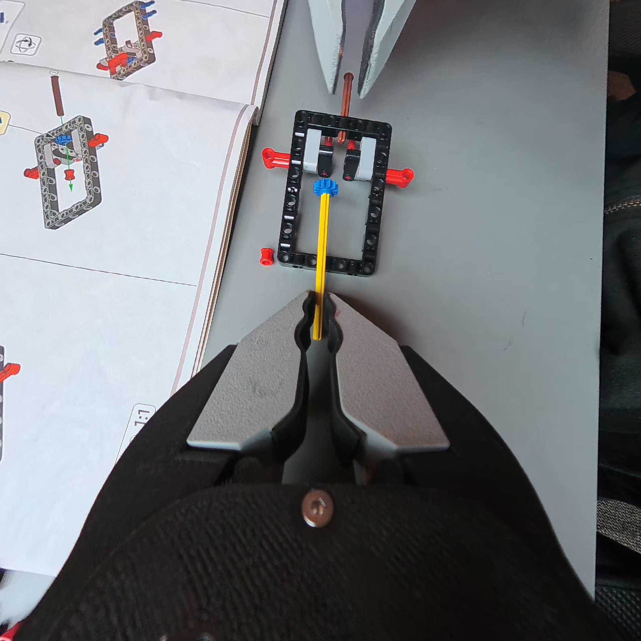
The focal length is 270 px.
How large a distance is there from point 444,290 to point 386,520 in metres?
0.142

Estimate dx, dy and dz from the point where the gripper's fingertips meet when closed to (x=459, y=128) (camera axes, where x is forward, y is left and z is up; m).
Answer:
(0.041, -0.100, 0.123)

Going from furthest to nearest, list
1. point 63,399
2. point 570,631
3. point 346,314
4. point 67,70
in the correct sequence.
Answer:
point 67,70
point 63,399
point 346,314
point 570,631

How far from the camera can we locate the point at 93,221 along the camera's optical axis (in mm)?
153

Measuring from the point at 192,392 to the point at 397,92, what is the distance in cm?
24.1

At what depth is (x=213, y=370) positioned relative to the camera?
0.279ft

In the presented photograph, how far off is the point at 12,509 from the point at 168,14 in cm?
31.5

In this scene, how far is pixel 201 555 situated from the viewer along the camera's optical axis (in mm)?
44

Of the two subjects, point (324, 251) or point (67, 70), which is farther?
point (67, 70)

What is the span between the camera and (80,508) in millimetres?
123

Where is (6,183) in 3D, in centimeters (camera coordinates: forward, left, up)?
(15.1, 17.7, 7.7)

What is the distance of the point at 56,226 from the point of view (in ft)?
0.496

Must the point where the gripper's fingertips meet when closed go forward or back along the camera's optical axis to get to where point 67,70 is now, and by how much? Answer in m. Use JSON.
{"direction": "forward", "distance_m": 0.024}

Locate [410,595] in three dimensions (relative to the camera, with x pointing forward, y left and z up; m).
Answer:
(0.040, -0.014, -0.041)

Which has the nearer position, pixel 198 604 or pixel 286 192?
pixel 198 604

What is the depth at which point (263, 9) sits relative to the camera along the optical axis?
200mm

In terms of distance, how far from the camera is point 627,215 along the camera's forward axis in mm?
177

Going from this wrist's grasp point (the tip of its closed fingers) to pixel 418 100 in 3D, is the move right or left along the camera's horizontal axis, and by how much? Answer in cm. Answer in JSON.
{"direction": "right", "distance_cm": 7.2}

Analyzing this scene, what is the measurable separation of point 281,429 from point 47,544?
0.461ft

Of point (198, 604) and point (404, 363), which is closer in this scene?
point (198, 604)

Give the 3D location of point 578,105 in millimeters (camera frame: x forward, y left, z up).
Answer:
(206, -197, 165)

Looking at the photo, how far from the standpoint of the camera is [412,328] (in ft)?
0.513

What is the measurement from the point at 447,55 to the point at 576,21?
130 mm

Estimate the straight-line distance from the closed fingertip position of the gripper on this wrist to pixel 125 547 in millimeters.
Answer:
124

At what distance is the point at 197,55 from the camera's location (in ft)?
0.613

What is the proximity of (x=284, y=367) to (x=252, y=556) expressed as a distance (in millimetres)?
49

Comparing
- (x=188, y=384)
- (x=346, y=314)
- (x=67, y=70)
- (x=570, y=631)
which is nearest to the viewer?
(x=570, y=631)
